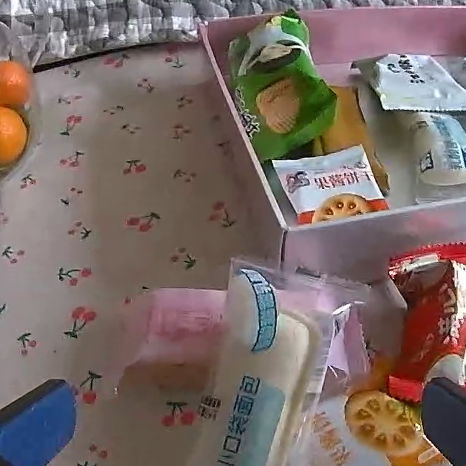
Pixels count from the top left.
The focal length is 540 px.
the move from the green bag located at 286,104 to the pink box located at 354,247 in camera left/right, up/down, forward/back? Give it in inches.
right by 0.9; down by 2.9; back by 1.9
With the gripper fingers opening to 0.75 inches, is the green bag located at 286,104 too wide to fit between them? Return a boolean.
true
